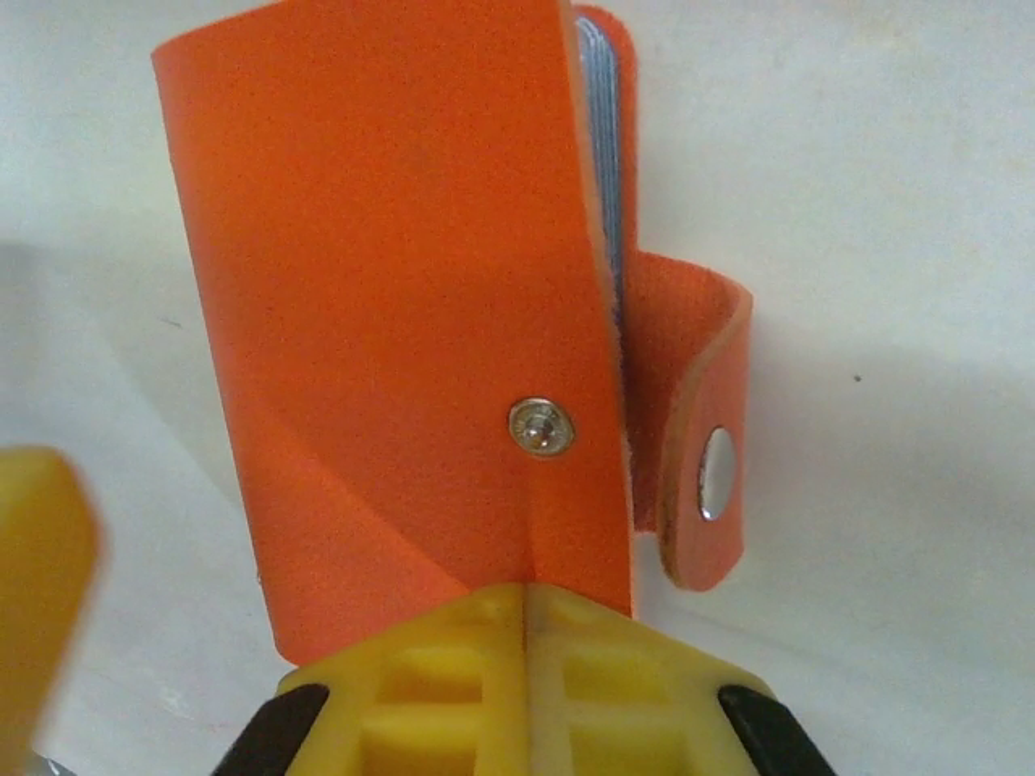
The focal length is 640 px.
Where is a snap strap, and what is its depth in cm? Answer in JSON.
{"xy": [709, 469], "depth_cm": 6.8}
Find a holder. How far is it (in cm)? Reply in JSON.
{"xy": [388, 291], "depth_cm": 8.1}
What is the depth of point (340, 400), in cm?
9.0
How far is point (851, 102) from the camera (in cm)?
7.2
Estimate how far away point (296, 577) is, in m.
0.108
